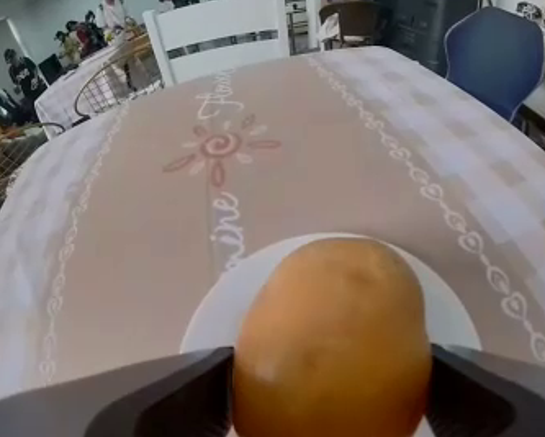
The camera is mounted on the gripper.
pixel of the white plate = 452,305
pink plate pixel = Not in frame.
range the spot at pixel 365,216 to the spot at pixel 208,277 = 11.1 cm.
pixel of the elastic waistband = Elastic waistband not found.
the spot at pixel 391,357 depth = 5.4 cm.
